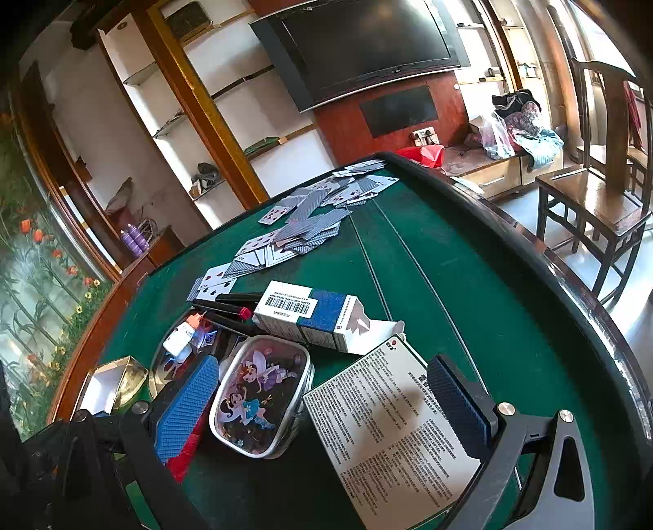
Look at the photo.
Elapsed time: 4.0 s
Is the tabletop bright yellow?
No, it's green.
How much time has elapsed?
4.0 s have elapsed.
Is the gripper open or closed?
The gripper is open.
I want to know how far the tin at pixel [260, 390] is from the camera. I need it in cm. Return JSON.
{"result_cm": 17.2}
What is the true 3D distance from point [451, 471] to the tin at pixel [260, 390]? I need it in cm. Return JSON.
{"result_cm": 14.2}
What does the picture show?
A gripper reaches over a green-topped table holding scattered playing cards, an open card box, a printed sheet and small containers, with a wall-mounted TV, shelves and wooden chairs behind.
